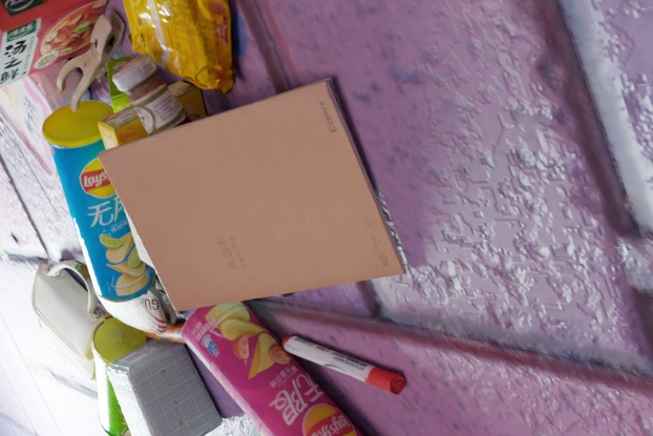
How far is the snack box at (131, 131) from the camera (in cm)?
82.0
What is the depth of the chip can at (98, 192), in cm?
97.3
